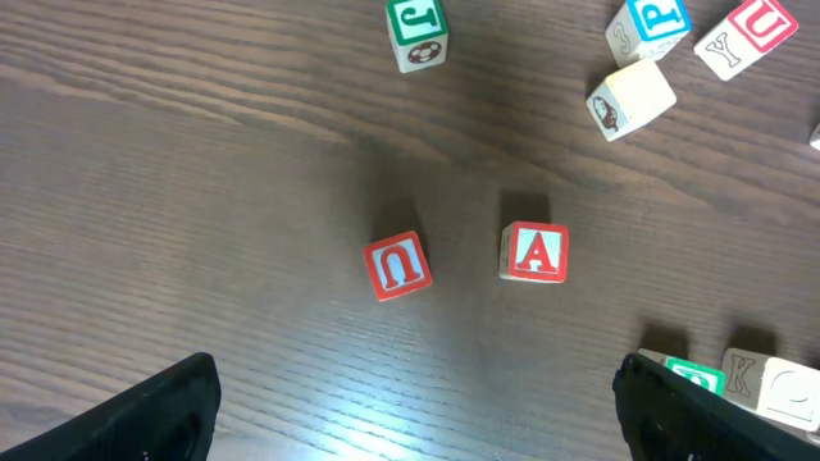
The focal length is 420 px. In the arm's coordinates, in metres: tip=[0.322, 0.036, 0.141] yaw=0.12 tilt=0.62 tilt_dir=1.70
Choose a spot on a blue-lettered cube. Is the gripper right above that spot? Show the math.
Blue-lettered cube: pixel (650, 24)
Where the gripper would land: (412, 330)
Offset right in the image ~ 0.133 m
Offset up in the image ~ 0.171 m
Image right, in the arm's axes = (cos(yaw), sin(yaw)) = (cos(0.12), sin(0.12)) = (0.993, 0.120)
Image up, in the arm's axes = (-sin(yaw), cos(yaw)) = (-0.120, 0.993)
Move = offset right * image right + offset up * image up = 0.133 * (0.993, 0.120) + 0.171 * (-0.120, 0.993) = (0.112, 0.186) m
Goal = tip + move = (0.322, 0.036) + (0.112, 0.186) = (0.434, 0.222) m
Distance to move = sqrt(0.112**2 + 0.186**2) = 0.217 m
Lined up (within 0.02 m)? 0.217 >= 0.02, so no
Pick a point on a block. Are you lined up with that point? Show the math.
Block: pixel (393, 255)
Where the gripper would land: (412, 330)
Offset right in the image ~ -0.009 m
Offset up in the image ~ 0.040 m
Image right, in the arm's axes = (cos(yaw), sin(yaw)) = (cos(0.12), sin(0.12)) = (0.993, 0.120)
Image up, in the arm's axes = (-sin(yaw), cos(yaw)) = (-0.120, 0.993)
Move = offset right * image right + offset up * image up = -0.009 * (0.993, 0.120) + 0.040 * (-0.120, 0.993) = (-0.014, 0.039) m
Goal = tip + move = (0.322, 0.036) + (-0.014, 0.039) = (0.308, 0.075) m
Distance to move = sqrt((-0.014)**2 + 0.039**2) = 0.041 m
Lined up (within 0.02 m)? 0.041 >= 0.02, so no
